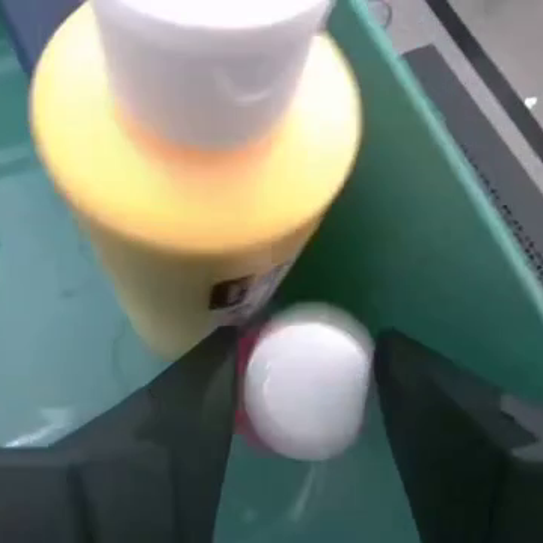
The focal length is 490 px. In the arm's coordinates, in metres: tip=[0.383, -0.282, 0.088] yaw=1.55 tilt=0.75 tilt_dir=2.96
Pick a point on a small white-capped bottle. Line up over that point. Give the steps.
Small white-capped bottle: pixel (305, 382)
Going straight down, the gripper lands at: (315, 357)
Gap right in the picture ≈ -0.004 m
Gap up in the picture ≈ -0.007 m
Picture right, in the arm's axes = (cos(yaw), sin(yaw)) = (cos(1.55), sin(1.55)) = (0.021, 1.000)
Picture up, in the arm's axes = (-sin(yaw), cos(yaw)) = (-1.000, 0.021)
Move = gap right · picture right + gap up · picture up = -0.004 · (0.021, 1.000) + (-0.007) · (-1.000, 0.021) = (0.007, -0.004) m
Goal = tip + move = (0.383, -0.282) + (0.007, -0.004) = (0.390, -0.286) m
Distance to move = √(0.007² + (-0.004)²) = 0.008 m
Already lined up (within 0.02 m)? 0.008 < 0.02, so yes
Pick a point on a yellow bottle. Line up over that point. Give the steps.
Yellow bottle: pixel (195, 180)
Going straight down, the gripper lands at: (315, 357)
Gap right in the picture ≈ -0.027 m
Gap up in the picture ≈ 0.013 m
Picture right, in the arm's axes = (cos(yaw), sin(yaw)) = (cos(1.55), sin(1.55)) = (0.021, 1.000)
Picture up, in the arm's axes = (-sin(yaw), cos(yaw)) = (-1.000, 0.021)
Move = gap right · picture right + gap up · picture up = -0.027 · (0.021, 1.000) + 0.013 · (-1.000, 0.021) = (-0.014, -0.027) m
Goal = tip + move = (0.383, -0.282) + (-0.014, -0.027) = (0.369, -0.309) m
Distance to move = √((-0.014)² + (-0.027)²) = 0.030 m
Already lined up (within 0.02 m)? 0.030 ≥ 0.02, so no
